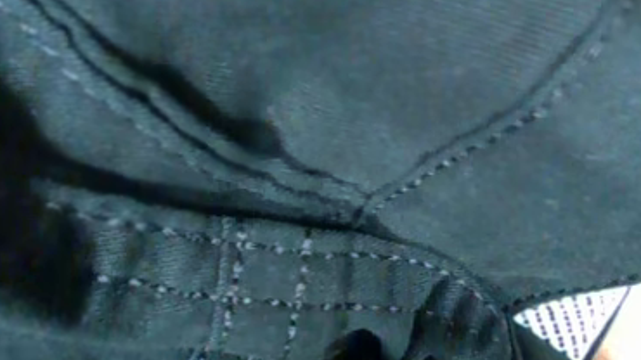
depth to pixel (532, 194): 3.7 in.
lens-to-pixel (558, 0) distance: 3.1 in.
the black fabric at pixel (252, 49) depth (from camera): 3.5 in.
